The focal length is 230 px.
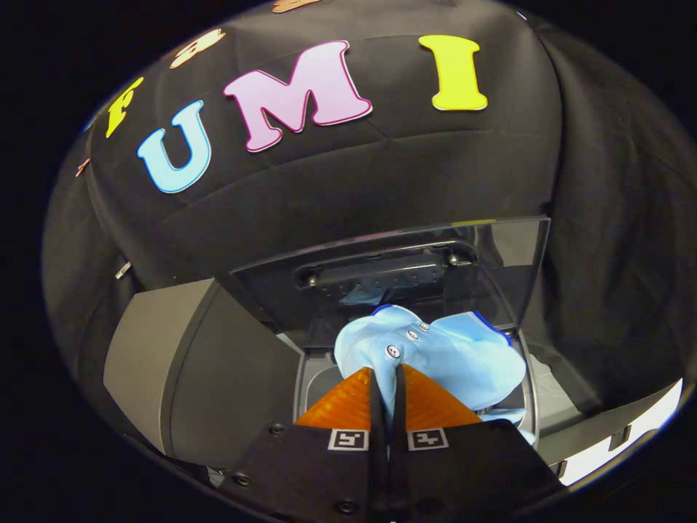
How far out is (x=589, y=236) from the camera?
1.319ft

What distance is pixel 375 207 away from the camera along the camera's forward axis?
70.5 centimetres

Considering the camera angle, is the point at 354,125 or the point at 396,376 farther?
the point at 354,125

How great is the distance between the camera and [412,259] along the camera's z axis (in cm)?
23.4

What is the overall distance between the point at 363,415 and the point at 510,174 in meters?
0.80

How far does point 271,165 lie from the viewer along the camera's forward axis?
62.2 cm

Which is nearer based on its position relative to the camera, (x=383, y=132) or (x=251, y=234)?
(x=383, y=132)

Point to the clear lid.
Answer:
(500, 254)

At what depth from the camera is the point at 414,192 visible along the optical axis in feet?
2.16

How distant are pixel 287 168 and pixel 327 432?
708 millimetres

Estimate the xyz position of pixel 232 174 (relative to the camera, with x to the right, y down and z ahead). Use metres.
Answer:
(-0.391, -0.316, 0.642)

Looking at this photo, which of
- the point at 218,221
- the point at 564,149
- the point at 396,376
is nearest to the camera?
the point at 396,376

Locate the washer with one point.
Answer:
(209, 364)

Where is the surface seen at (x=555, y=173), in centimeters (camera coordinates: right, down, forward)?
(68.9, -36.4, 50.9)

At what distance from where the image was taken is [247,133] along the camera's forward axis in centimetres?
54.3

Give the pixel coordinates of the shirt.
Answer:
[443, 352]

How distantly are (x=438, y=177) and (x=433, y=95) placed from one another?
29.4 centimetres

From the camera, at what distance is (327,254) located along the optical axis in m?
0.25

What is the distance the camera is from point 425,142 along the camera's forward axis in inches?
21.43

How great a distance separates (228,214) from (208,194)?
0.397 feet
